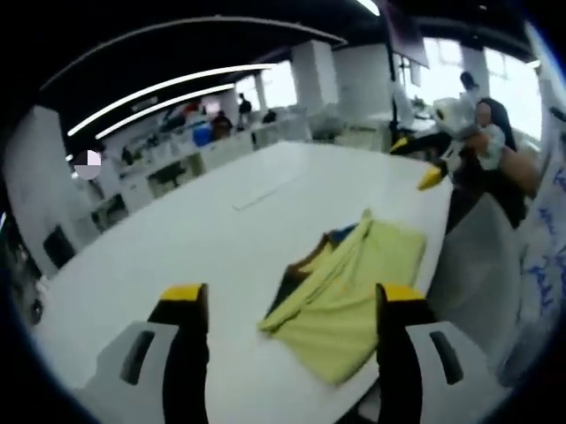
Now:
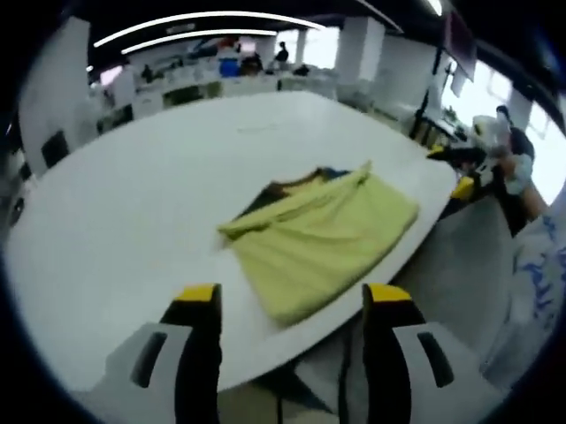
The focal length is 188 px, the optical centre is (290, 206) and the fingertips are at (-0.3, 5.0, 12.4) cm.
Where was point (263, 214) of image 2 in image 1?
[292, 302]
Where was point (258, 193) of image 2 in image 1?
[280, 282]
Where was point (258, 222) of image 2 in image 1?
[291, 311]
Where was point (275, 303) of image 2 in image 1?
[327, 372]
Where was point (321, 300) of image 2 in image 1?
[362, 357]
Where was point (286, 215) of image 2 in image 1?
[312, 296]
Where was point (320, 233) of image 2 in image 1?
[346, 301]
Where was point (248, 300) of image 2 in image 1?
[305, 377]
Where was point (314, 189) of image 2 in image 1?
[327, 259]
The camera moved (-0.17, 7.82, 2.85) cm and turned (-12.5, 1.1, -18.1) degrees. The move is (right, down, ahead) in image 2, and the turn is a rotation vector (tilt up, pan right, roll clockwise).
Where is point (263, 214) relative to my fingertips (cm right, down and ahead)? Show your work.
In image 1: (292, 302)
Lens distortion: too large to triangulate
Estimated depth: about 28.7 cm
Right of the camera = (x - centre x) * depth / focal length = (263 - 290) * 28.7 / 188 = -4.1 cm
Down from the camera = (y - centre y) * depth / focal length = (214 - 206) * 28.7 / 188 = 1.2 cm
From the fingertips = (right, down, depth) - fingertips = (-4.1, 1.2, 28.7) - (-0.3, 5.0, 12.4) = (-3.8, -3.8, 16.3) cm
Between the fingers? no
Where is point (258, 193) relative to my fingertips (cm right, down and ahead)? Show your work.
In image 1: (280, 282)
Lens distortion: too large to triangulate
Estimated depth: about 34.7 cm
Right of the camera = (x - centre x) * depth / focal length = (258 - 290) * 34.7 / 188 = -5.9 cm
Down from the camera = (y - centre y) * depth / focal length = (193 - 206) * 34.7 / 188 = -2.4 cm
From the fingertips = (right, down, depth) - fingertips = (-5.9, -2.4, 34.7) - (-0.3, 5.0, 12.4) = (-5.6, -7.4, 22.3) cm
Between the fingers? no
